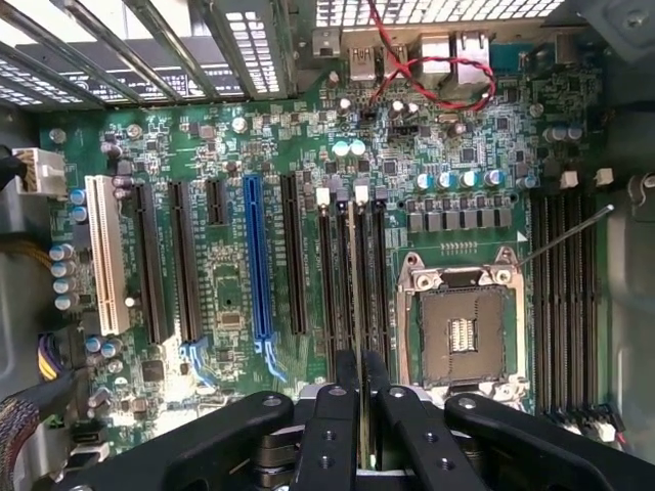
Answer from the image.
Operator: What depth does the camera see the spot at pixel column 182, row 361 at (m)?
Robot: 0.235 m.
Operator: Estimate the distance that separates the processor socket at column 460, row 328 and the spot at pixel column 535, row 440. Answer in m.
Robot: 0.158 m.
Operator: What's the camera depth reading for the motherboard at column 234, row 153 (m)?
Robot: 0.228 m.
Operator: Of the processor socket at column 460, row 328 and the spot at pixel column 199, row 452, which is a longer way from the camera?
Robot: The processor socket at column 460, row 328.
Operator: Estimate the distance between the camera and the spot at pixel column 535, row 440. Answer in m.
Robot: 0.085 m.
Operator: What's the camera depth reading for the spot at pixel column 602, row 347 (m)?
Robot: 0.243 m.
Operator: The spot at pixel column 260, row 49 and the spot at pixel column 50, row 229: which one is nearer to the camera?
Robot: The spot at pixel column 260, row 49.
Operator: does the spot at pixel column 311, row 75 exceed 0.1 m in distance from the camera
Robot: Yes.
